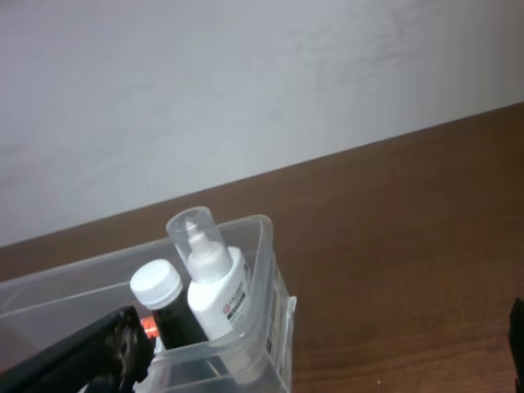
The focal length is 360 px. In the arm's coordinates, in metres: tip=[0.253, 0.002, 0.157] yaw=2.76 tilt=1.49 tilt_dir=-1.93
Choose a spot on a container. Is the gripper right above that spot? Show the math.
Container: pixel (26, 311)
Spot straight below the gripper: below the picture
Offset right in the picture ~ -0.342 m
Offset up in the picture ~ 0.190 m
Picture right, in the arm's axes = (cos(yaw), sin(yaw)) = (cos(2.76), sin(2.76)) = (-0.928, 0.372)
Picture up, in the arm's axes = (-sin(yaw), cos(yaw)) = (-0.372, -0.928)
Move = offset right * picture right + offset up * picture up = -0.342 * (-0.928, 0.372) + 0.190 * (-0.372, -0.928) = (0.247, -0.304) m
Target = tip + move = (0.253, 0.002) + (0.247, -0.304) = (0.500, -0.302) m
Distance to move = sqrt(0.247**2 + (-0.304)**2) = 0.392 m
Lined up (within 0.02 m)? 0.392 >= 0.02, so no
